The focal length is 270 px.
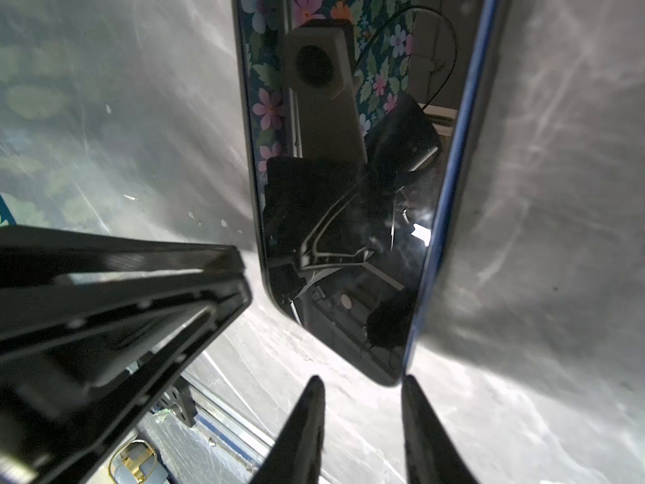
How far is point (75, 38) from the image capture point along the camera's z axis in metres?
0.155

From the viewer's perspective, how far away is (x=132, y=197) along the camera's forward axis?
19.7cm

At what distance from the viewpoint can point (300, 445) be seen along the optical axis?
68mm

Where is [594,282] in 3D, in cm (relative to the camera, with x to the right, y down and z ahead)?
(7.1, 1.0, 6.2)

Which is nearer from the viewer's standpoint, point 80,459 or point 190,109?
point 80,459

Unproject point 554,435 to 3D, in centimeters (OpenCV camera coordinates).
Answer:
(8.1, 6.4, 8.6)

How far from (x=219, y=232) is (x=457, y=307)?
4.82 inches

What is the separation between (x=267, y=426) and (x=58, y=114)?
25.7 centimetres

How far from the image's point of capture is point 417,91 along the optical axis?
6.8 centimetres

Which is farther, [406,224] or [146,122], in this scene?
[146,122]

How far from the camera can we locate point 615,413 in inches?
2.80

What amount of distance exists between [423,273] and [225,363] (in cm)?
19.7

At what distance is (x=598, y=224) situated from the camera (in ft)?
0.186

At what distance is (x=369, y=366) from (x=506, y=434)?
0.058m

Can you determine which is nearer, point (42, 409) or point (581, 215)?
point (581, 215)

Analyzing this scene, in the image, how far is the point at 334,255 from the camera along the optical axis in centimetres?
9.7

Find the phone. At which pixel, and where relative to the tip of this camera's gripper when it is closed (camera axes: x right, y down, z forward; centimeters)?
[353, 210], offset (-0.2, -5.8, -0.7)

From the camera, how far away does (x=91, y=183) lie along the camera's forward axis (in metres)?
0.226
